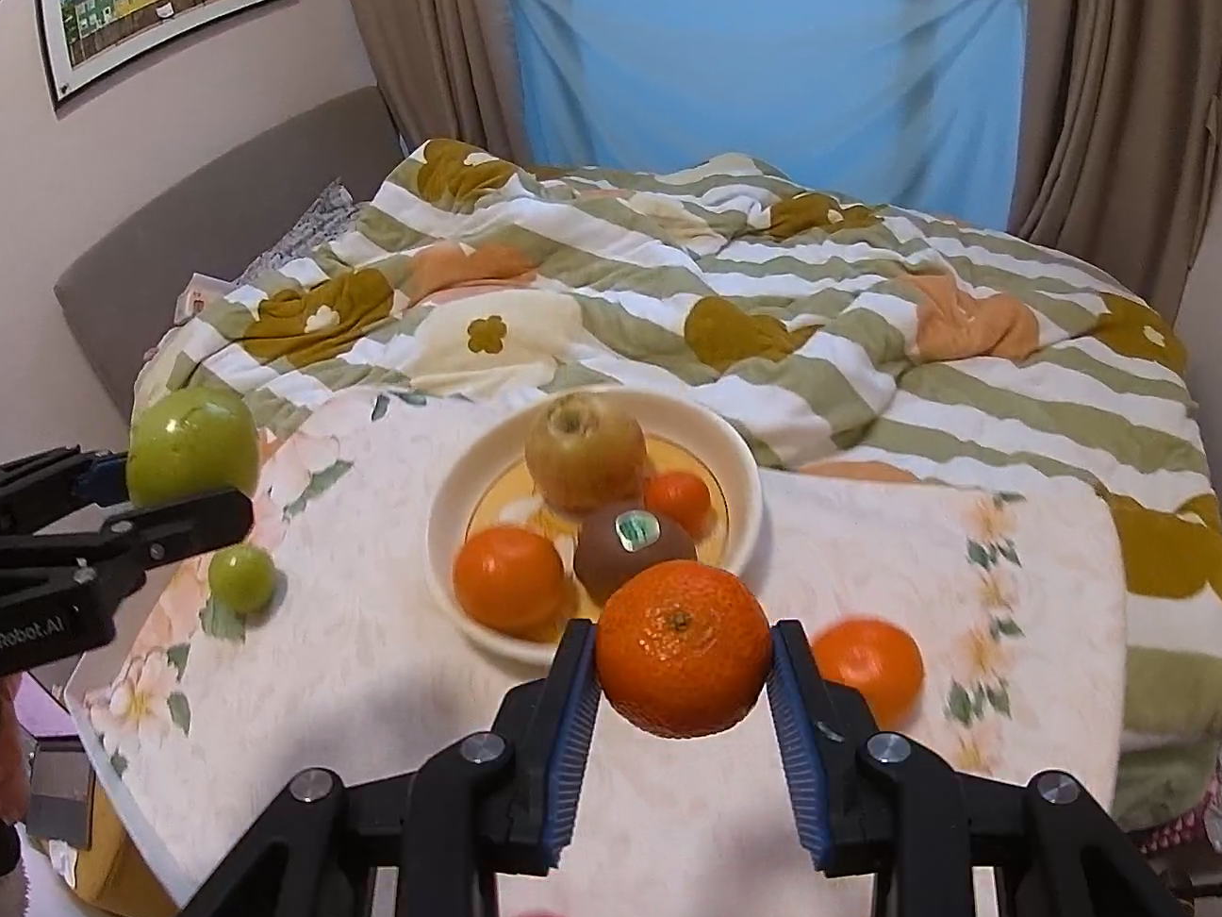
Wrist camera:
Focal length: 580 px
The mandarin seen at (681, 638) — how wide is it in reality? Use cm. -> 3.3 centimeters
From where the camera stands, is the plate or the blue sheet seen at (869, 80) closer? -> The plate
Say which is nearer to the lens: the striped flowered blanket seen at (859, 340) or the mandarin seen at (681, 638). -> The mandarin
